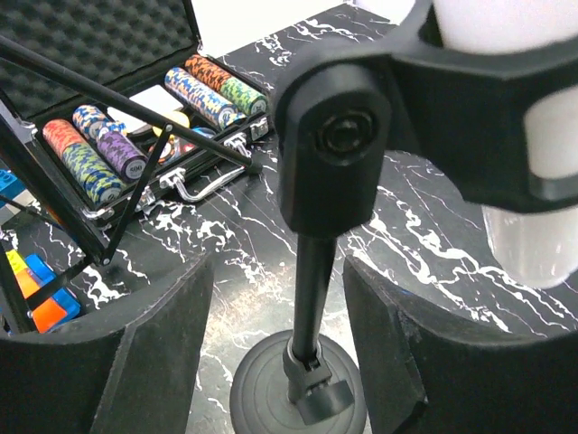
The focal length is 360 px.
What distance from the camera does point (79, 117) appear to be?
48.4 centimetres

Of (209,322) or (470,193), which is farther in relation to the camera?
(209,322)

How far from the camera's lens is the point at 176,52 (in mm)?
575

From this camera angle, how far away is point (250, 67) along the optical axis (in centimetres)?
62.8

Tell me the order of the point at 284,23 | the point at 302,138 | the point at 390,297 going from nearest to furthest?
the point at 302,138 < the point at 390,297 < the point at 284,23

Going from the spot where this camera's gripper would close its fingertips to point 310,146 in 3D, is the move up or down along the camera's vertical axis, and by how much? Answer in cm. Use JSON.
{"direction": "up", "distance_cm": 3.1}

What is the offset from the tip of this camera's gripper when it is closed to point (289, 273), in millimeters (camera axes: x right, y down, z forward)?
(9, 39, 227)

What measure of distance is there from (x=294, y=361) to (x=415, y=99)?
15.1 cm

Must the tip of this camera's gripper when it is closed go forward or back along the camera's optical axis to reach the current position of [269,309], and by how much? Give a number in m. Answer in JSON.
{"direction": "forward", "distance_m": 0.204}

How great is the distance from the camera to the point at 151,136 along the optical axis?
0.50m

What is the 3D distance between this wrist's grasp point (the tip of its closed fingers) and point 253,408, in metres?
0.21

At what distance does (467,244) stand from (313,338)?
300mm

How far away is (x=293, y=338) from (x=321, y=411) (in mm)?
38

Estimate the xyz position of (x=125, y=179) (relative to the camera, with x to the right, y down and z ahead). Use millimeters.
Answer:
(-195, -50, 437)

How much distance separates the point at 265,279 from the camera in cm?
37.3

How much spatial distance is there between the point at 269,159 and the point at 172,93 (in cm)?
19.7

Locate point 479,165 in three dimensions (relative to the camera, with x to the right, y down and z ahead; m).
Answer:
(0.040, -0.011, 0.071)

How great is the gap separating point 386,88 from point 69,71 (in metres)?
0.26

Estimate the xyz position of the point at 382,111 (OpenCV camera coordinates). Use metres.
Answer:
(0.017, -0.018, 0.060)

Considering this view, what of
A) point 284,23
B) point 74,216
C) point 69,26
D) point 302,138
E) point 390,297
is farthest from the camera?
point 284,23

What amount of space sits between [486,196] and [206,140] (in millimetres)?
329

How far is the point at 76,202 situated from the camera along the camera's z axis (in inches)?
16.02

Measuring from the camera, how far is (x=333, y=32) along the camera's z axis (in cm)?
69.5

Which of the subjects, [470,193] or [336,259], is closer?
[470,193]

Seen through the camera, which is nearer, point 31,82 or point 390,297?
point 390,297

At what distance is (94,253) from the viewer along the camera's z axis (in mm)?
356

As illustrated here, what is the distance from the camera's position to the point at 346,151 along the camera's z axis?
2.54 inches
